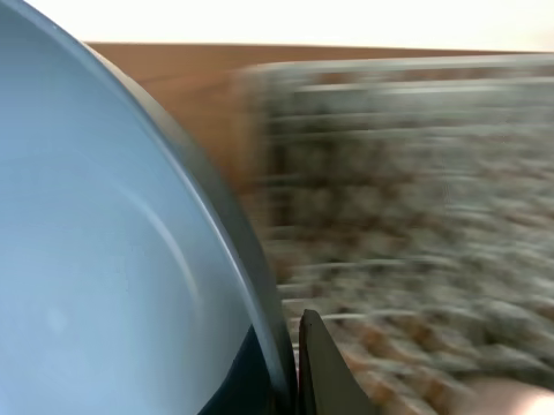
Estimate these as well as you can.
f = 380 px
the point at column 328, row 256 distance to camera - 0.419 metres
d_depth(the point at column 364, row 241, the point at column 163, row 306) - 0.303 metres
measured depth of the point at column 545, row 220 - 0.424 metres
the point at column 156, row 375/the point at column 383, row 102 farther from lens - the point at column 383, row 102
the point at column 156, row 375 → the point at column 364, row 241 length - 0.330 metres
